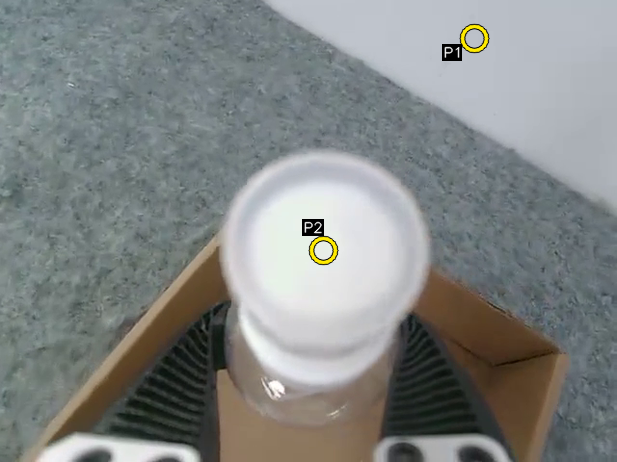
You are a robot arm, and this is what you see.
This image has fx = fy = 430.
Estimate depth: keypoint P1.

26.8 centimeters.

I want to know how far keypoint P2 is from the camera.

6.4 centimeters.

